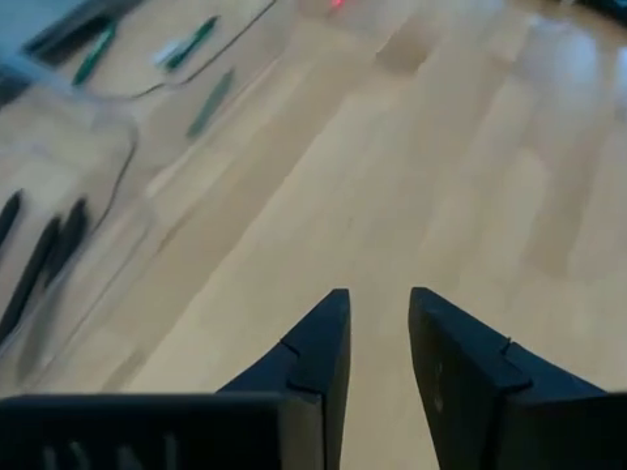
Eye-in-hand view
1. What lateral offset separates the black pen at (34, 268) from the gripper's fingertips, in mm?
244 mm left
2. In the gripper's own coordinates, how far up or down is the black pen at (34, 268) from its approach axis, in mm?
75 mm down
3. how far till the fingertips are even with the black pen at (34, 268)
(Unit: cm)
19.7 cm
